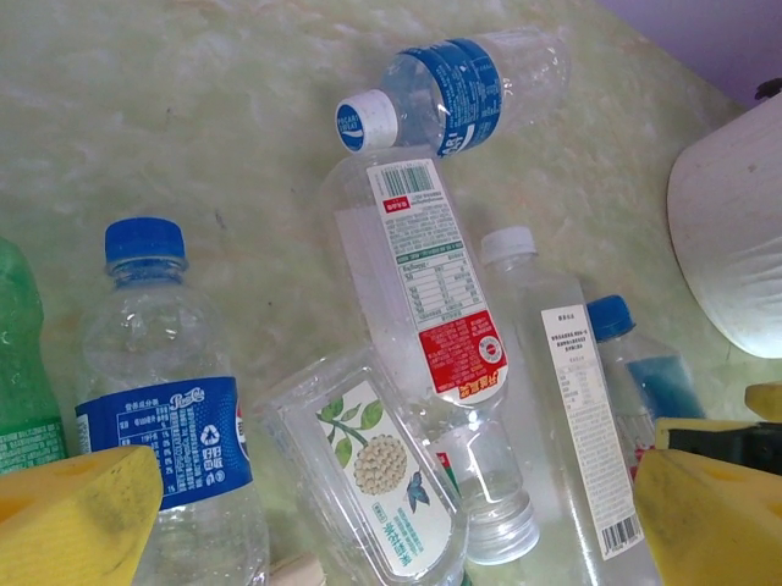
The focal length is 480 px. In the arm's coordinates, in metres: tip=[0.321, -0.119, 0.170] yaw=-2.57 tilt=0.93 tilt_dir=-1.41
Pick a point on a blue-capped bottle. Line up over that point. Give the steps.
Blue-capped bottle: at (159, 385)
Where the gripper would land: (268, 444)
Gap right in the picture ≈ -0.042 m
Gap up in the picture ≈ 0.018 m
Picture right, in the arm's axes = (cos(yaw), sin(yaw)) = (cos(-2.57), sin(-2.57)) = (-0.841, -0.541)
Picture up, in the arm's axes = (-sin(yaw), cos(yaw)) = (0.541, -0.841)
Move = gap right * picture right + gap up * picture up = -0.042 * (-0.841, -0.541) + 0.018 * (0.541, -0.841) = (0.045, 0.008) m
New position = tip + move = (0.321, -0.119) + (0.045, 0.008) = (0.366, -0.111) m
Length of the move = sqrt(0.045^2 + 0.008^2) = 0.046 m
Lined up already (within 0.02 m)? 0.046 >= 0.02, so no
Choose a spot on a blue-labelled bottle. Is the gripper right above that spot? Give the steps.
Blue-labelled bottle: at (648, 375)
Where the gripper would land: (268, 444)
Gap right in the picture ≈ 0.261 m
Gap up in the picture ≈ 0.049 m
Picture right, in the arm's axes = (cos(yaw), sin(yaw)) = (cos(-2.57), sin(-2.57)) = (-0.841, -0.541)
Picture up, in the arm's axes = (-sin(yaw), cos(yaw)) = (0.541, -0.841)
Move = gap right * picture right + gap up * picture up = 0.261 * (-0.841, -0.541) + 0.049 * (0.541, -0.841) = (-0.193, -0.182) m
New position = tip + move = (0.321, -0.119) + (-0.193, -0.182) = (0.128, -0.301) m
Length of the move = sqrt((-0.193)^2 + (-0.182)^2) = 0.265 m
Lined up (within 0.02 m)? 0.265 >= 0.02, so no
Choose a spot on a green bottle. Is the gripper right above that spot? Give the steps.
Green bottle: at (31, 424)
Where the gripper would land: (268, 444)
Gap right in the picture ≈ -0.078 m
Gap up in the picture ≈ 0.005 m
Picture right, in the arm's axes = (cos(yaw), sin(yaw)) = (cos(-2.57), sin(-2.57)) = (-0.841, -0.541)
Picture up, in the arm's axes = (-sin(yaw), cos(yaw)) = (0.541, -0.841)
Move = gap right * picture right + gap up * picture up = -0.078 * (-0.841, -0.541) + 0.005 * (0.541, -0.841) = (0.068, 0.038) m
New position = tip + move = (0.321, -0.119) + (0.068, 0.038) = (0.389, -0.081) m
Length of the move = sqrt(0.068^2 + 0.038^2) = 0.078 m
Lined up (within 0.02 m)? 0.078 >= 0.02, so no
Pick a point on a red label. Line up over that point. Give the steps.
Red label: at (462, 348)
Where the gripper would land: (268, 444)
Gap right in the picture ≈ 0.083 m
Gap up in the picture ≈ 0.043 m
Picture right, in the arm's axes = (cos(yaw), sin(yaw)) = (cos(-2.57), sin(-2.57)) = (-0.841, -0.541)
Picture up, in the arm's axes = (-sin(yaw), cos(yaw)) = (0.541, -0.841)
Move = gap right * picture right + gap up * picture up = 0.083 * (-0.841, -0.541) + 0.043 * (0.541, -0.841) = (-0.047, -0.081) m
New position = tip + move = (0.321, -0.119) + (-0.047, -0.081) = (0.274, -0.200) m
Length of the move = sqrt((-0.047)^2 + (-0.081)^2) = 0.094 m
Lined up already (within 0.02 m)? 0.094 >= 0.02, so no
